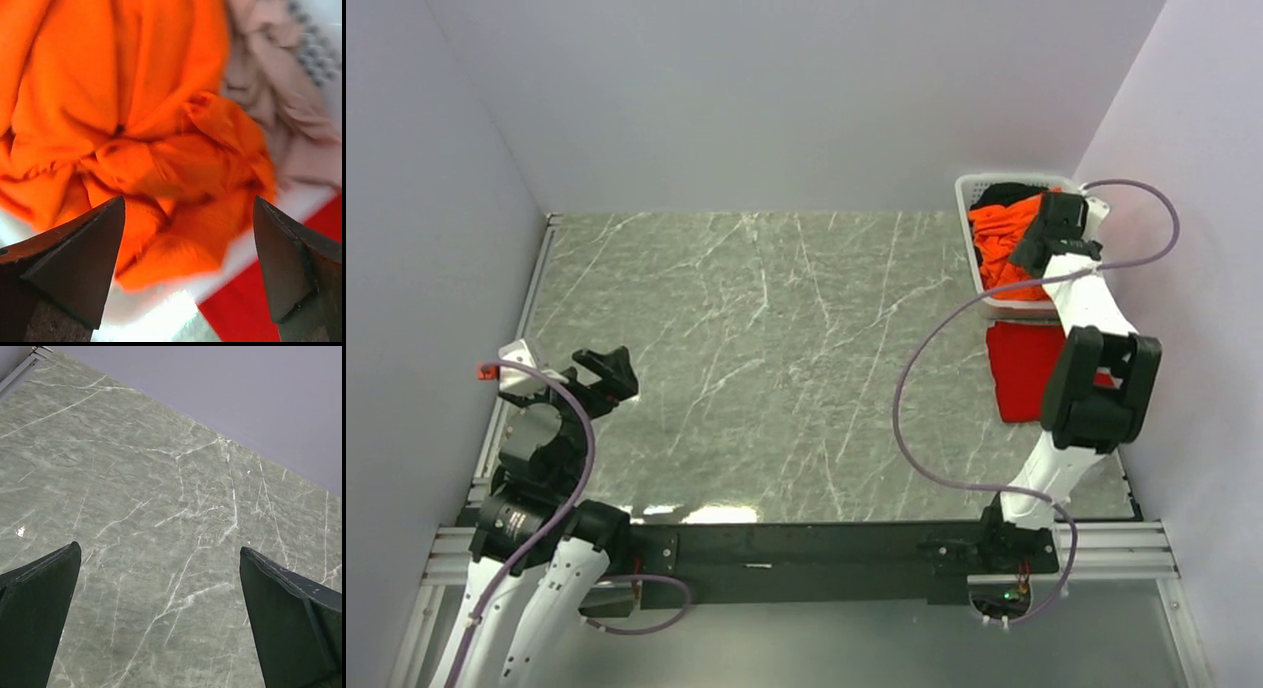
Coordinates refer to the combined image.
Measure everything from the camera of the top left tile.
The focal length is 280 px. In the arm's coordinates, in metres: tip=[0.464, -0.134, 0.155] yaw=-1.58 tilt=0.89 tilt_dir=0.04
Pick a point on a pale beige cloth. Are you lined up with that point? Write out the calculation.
Pale beige cloth: pixel (284, 107)
Going straight down, the gripper lands at: (190, 202)
Gap right in the picture ≈ 0.064 m
Gap up in the picture ≈ 0.066 m
Picture right, in the arm's axes = (cos(yaw), sin(yaw)) = (cos(-1.58), sin(-1.58)) = (-0.009, -1.000)
Picture up, in the arm's axes = (-sin(yaw), cos(yaw)) = (1.000, -0.009)
Move = gap right * picture right + gap up * picture up = 0.064 * (-0.009, -1.000) + 0.066 * (1.000, -0.009) = (0.065, -0.065) m
Target = tip + move = (0.464, -0.134) + (0.065, -0.065) = (0.529, -0.199) m
Distance to move = sqrt(0.065^2 + (-0.065)^2) = 0.092 m
Lined up (within 0.02 m)? 0.092 >= 0.02, so no
